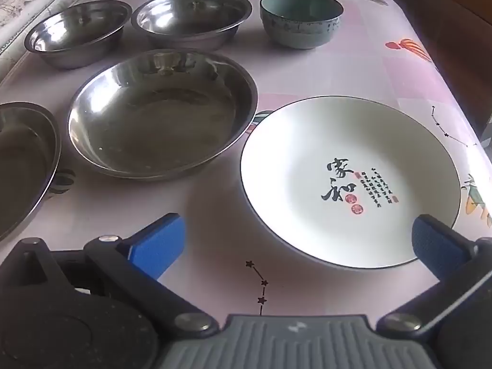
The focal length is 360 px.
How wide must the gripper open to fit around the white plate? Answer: ~0.183 meters
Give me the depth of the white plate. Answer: ~0.322 meters
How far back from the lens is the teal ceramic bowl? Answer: ~0.433 meters
